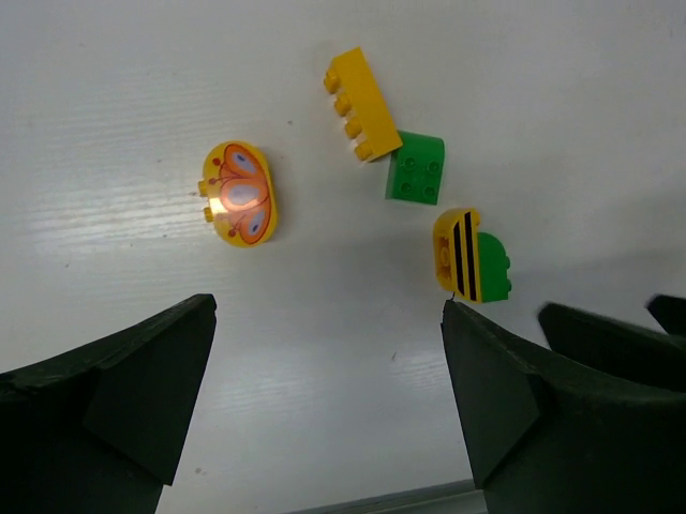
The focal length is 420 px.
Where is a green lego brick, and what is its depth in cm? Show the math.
Pixel: (415, 171)
Opposite edges: (411, 201), (421, 135)
Size in pixels = sqrt((421 - 411)^2 + (201 - 135)^2) = 67 px
Actual size ≈ 4.4 cm
Depth = focal length * actual size / size in pixels = 420 * 4.4 / 67 = 27.6 cm
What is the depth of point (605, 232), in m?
0.32
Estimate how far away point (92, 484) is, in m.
0.08
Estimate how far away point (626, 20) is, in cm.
29.9
